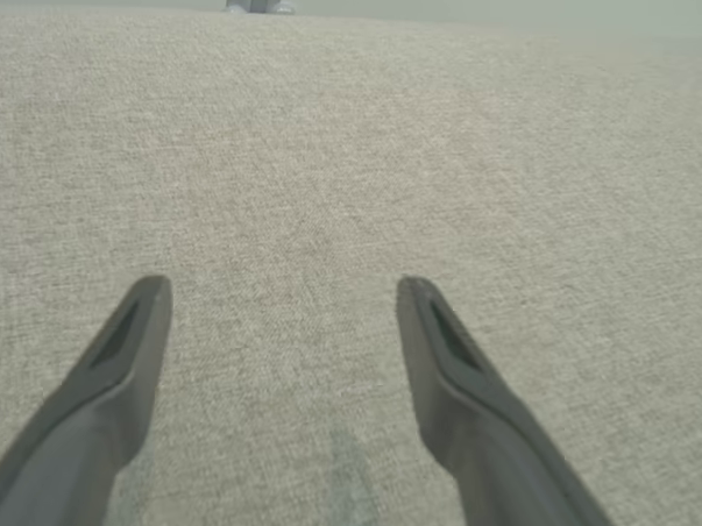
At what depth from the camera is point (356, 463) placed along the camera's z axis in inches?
4.85

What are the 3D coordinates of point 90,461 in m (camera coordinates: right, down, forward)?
(-0.034, 0.027, 0.071)

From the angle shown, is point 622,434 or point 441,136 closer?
point 622,434

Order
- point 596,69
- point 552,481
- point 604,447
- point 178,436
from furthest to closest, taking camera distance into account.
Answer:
point 596,69, point 604,447, point 178,436, point 552,481

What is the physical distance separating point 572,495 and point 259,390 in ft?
0.24

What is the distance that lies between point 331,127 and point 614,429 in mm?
133

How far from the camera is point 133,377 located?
80 mm

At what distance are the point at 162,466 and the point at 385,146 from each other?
0.14m

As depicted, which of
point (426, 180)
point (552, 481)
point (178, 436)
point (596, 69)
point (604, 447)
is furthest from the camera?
point (596, 69)

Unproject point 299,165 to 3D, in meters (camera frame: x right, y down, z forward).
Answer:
(-0.017, -0.033, 0.191)

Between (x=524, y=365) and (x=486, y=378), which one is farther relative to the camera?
(x=524, y=365)

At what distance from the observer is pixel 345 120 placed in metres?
0.22

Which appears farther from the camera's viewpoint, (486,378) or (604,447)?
(604,447)

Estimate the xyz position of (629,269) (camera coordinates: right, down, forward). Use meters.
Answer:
(0.091, 0.002, 0.202)

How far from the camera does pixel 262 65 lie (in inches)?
9.11

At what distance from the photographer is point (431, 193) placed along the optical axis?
20.0 centimetres

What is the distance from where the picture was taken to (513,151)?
0.779 ft

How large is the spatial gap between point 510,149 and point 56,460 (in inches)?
8.28

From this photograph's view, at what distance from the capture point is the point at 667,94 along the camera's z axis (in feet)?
1.14

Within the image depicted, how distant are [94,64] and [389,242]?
0.13 meters

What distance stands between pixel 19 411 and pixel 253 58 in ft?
0.57

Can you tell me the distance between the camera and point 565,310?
17.8 centimetres

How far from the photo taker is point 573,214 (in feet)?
0.71
